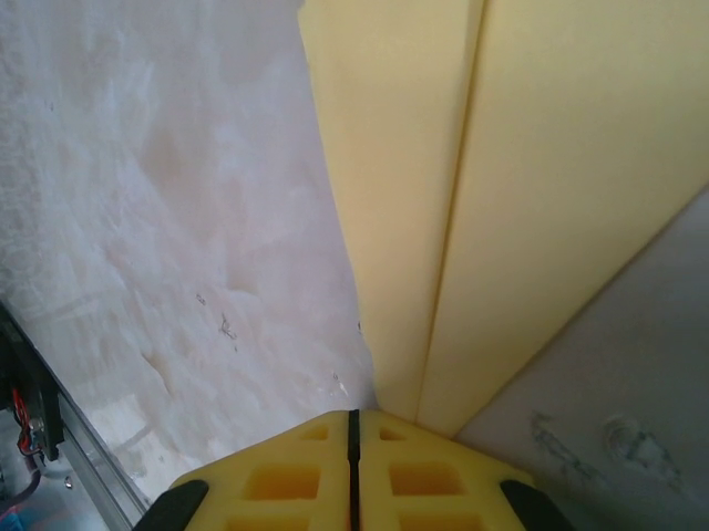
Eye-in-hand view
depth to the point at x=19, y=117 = 9.4 inches
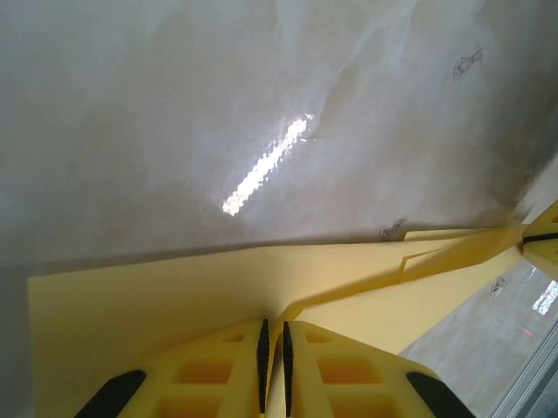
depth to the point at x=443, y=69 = 3.8 inches
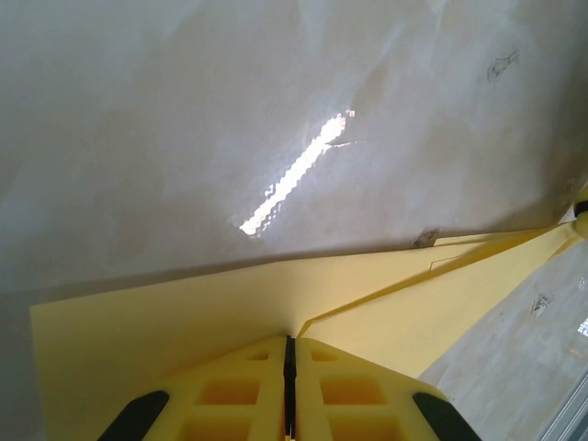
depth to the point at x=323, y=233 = 3.5 inches
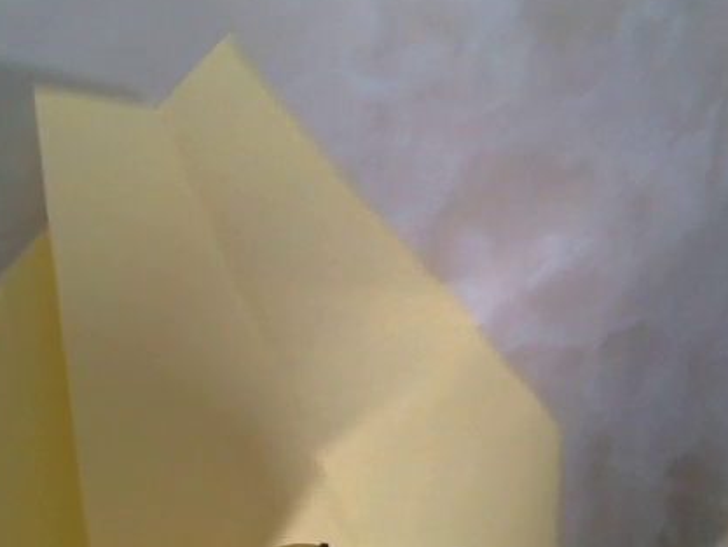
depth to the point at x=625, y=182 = 6.0 inches
